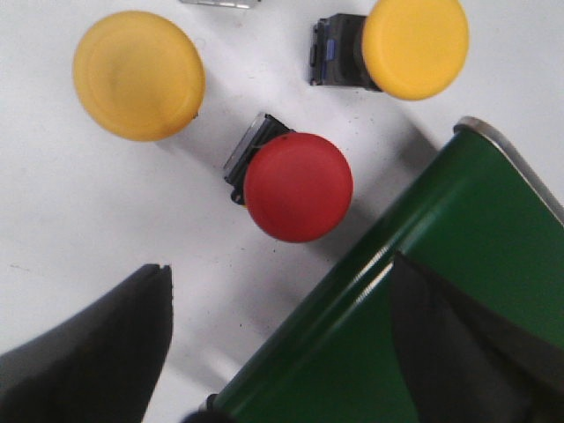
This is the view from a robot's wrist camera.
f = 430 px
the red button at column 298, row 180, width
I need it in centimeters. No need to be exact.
Roughly 4 cm.
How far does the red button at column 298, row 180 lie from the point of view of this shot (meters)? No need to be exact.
Roughly 0.15 m.
